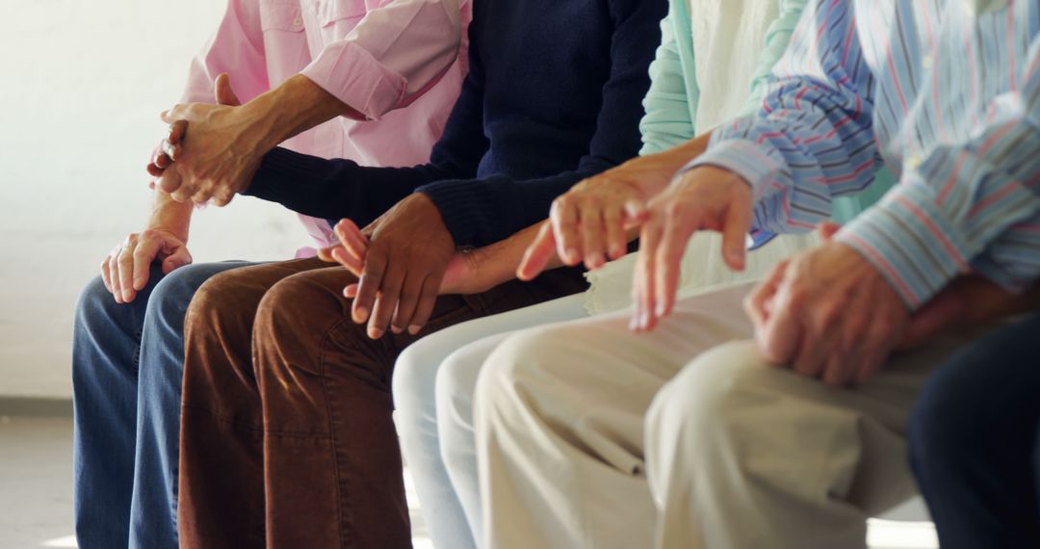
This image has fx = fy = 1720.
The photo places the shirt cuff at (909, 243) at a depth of 5.0 feet.
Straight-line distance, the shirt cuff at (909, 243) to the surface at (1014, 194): 0.4 feet.
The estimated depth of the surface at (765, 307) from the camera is 5.1 feet.
